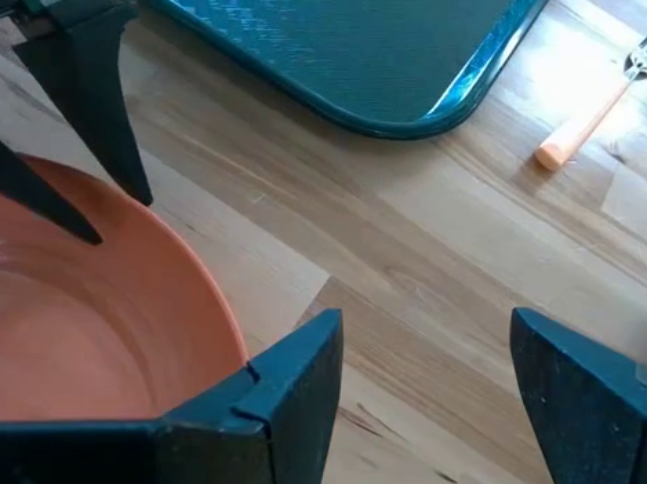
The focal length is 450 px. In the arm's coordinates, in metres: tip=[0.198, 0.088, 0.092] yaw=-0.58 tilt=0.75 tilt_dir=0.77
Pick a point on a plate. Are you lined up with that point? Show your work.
Plate: at (65, 304)
Spot straight below the gripper: (364, 371)
Offset right in the picture ≈ -0.132 m
Offset up in the picture ≈ 0.025 m
Picture right, in the arm's axes = (cos(yaw), sin(yaw)) = (cos(-0.58), sin(-0.58)) = (0.836, -0.548)
Picture up, in the arm's axes = (-sin(yaw), cos(yaw)) = (0.548, 0.836)
Move = offset right · picture right + offset up · picture up = -0.132 · (0.836, -0.548) + 0.025 · (0.548, 0.836) = (-0.097, 0.093) m
Target = tip + move = (0.198, 0.088) + (-0.097, 0.093) = (0.101, 0.181) m
Length of the move = √((-0.097)² + 0.093²) = 0.134 m
Lined up (within 0.02 m)? 0.134 ≥ 0.02, so no
